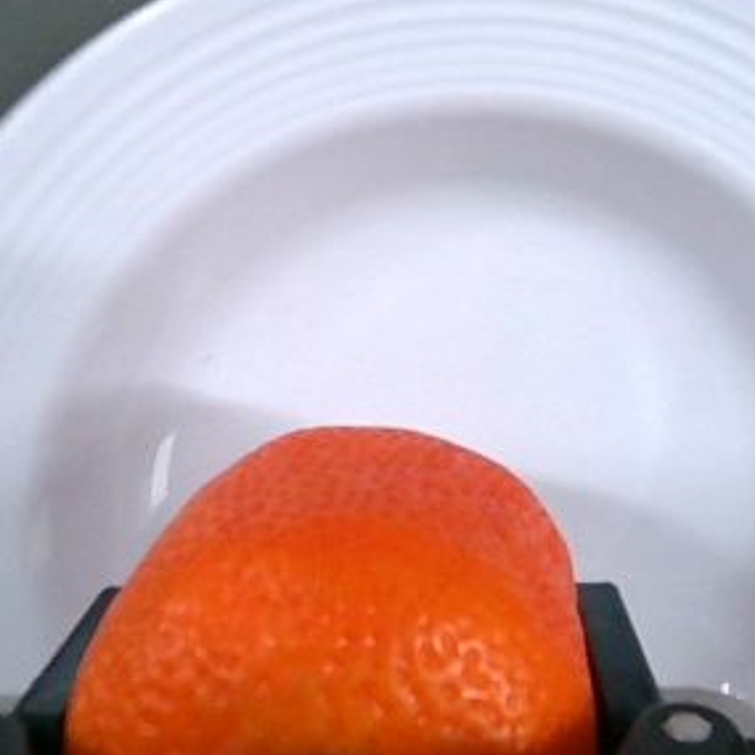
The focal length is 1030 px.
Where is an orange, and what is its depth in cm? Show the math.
Location: (332, 713)
Edges: (80, 668), (586, 668)
Apparent span = 586 − 80 = 506 px
Physical span ≈ 5.8 cm
Distance = focal length × physical span / apparent span = 1030 × 5.8 / 506 = 11.8 cm
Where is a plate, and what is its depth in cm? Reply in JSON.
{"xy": [544, 194], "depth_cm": 19.3}
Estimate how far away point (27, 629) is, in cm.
18.7
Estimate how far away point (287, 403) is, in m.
0.202
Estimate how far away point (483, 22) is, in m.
0.171
